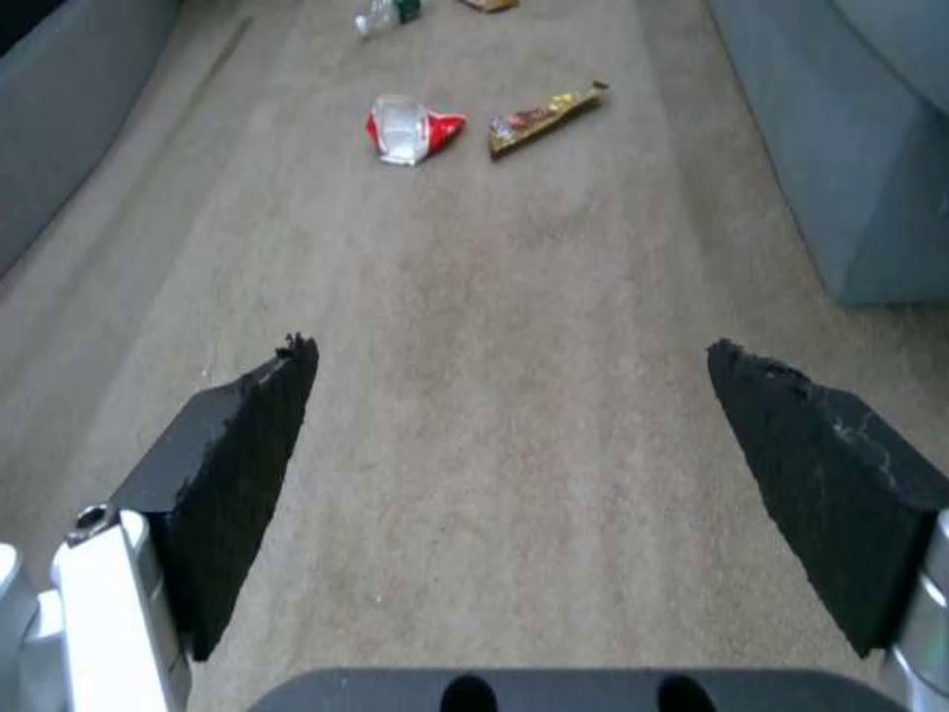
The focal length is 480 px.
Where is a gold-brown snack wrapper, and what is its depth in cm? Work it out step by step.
Pixel: (515, 130)
Endpoints: (489, 142), (600, 82)
Size in the image = √((600 - 489)² + (142 - 82)²) = 126 px
Real size ≈ 19.6 cm
Depth = focal length · real size / size in the image = 480 · 19.6 / 126 = 74.7 cm
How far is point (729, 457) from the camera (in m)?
0.435
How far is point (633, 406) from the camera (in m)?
0.479
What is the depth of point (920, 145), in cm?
37.2
